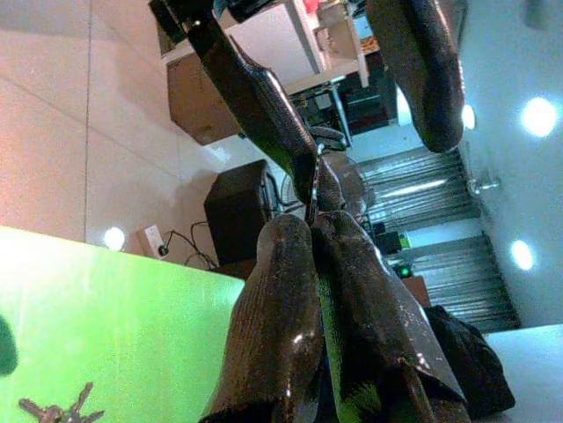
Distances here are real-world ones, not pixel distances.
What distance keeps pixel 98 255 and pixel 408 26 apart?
1.237ft

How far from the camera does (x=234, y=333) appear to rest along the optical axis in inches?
2.41

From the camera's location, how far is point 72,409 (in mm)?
313

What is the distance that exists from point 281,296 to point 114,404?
1.258ft

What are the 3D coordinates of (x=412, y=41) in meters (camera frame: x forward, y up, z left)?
(0.098, 0.046, -0.037)

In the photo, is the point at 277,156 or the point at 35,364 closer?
the point at 277,156

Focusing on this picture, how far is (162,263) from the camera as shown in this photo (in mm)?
474

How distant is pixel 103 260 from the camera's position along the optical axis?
38.3cm

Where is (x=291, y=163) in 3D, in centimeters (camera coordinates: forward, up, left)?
(12.7, 1.5, -0.4)

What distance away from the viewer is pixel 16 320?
0.29 metres

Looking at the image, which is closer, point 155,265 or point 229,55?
point 229,55

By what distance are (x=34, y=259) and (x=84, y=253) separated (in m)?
0.05

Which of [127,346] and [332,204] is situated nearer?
[332,204]

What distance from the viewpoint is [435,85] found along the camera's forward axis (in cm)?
10.1

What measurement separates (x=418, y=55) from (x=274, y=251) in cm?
7.0

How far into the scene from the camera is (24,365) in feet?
0.93

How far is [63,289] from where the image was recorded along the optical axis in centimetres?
33.1
